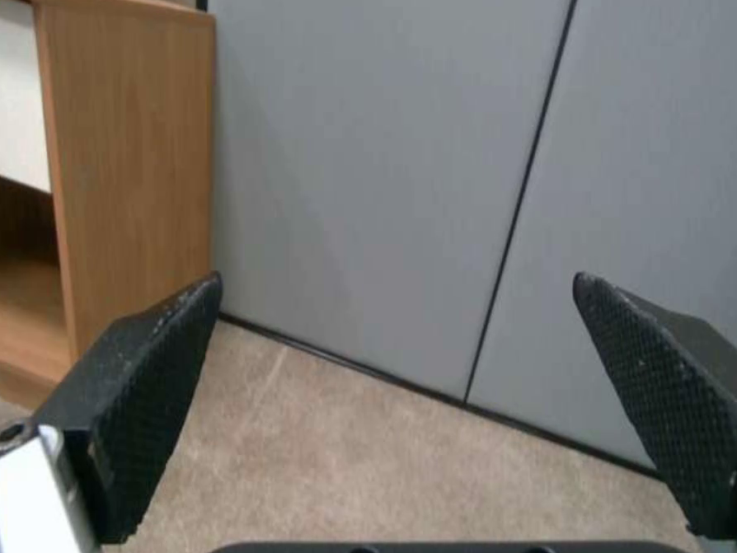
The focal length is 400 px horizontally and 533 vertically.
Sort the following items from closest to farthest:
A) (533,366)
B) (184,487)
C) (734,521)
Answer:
(734,521) → (184,487) → (533,366)

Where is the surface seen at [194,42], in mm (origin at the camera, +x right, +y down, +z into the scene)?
(-275, -276, 624)

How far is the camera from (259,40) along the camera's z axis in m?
0.673

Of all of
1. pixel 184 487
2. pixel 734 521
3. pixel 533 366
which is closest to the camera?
pixel 734 521

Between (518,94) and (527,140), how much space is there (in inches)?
2.21

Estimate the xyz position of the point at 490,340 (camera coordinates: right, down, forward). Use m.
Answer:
(0.229, 0.091, 0.758)

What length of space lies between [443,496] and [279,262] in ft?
1.440

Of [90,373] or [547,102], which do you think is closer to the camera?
[90,373]

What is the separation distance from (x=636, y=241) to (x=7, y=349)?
993 mm

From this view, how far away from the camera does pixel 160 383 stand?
0.088 m

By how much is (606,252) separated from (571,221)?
7.2 cm

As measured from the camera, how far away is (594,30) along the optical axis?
1.909 feet

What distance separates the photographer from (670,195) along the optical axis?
2.065 feet

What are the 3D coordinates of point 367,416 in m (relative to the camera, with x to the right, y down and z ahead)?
(-0.004, 0.190, 0.726)

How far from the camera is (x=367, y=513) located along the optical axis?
0.574 m

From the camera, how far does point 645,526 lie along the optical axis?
2.242ft

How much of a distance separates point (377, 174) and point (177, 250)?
367 mm

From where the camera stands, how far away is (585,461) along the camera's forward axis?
77.1 cm

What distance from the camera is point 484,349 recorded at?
2.515 feet

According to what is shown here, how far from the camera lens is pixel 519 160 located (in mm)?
654

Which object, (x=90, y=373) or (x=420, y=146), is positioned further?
(x=420, y=146)

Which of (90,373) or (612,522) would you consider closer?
(90,373)

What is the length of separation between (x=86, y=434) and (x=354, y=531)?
0.542 m
